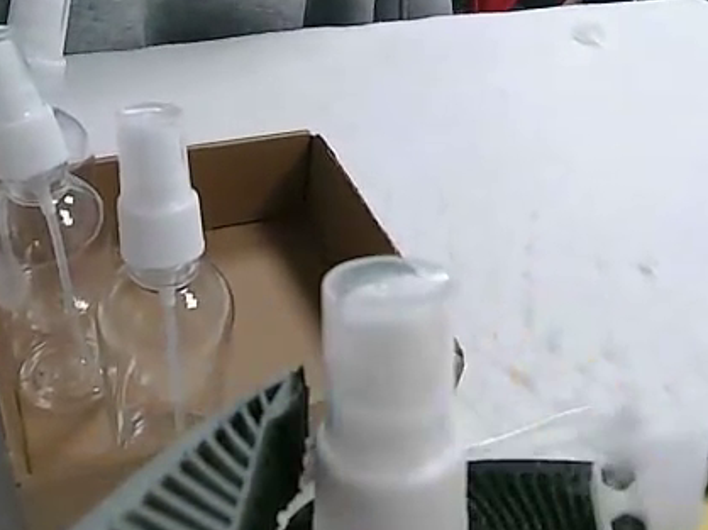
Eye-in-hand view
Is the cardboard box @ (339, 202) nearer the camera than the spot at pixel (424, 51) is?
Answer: Yep
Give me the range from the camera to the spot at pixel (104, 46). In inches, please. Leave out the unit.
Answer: 23.3
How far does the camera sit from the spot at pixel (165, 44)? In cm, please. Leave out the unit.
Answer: 61.7
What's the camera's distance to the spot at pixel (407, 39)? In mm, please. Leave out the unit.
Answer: 660
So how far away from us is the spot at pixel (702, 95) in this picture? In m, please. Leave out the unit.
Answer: 0.647
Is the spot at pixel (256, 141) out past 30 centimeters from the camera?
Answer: Yep
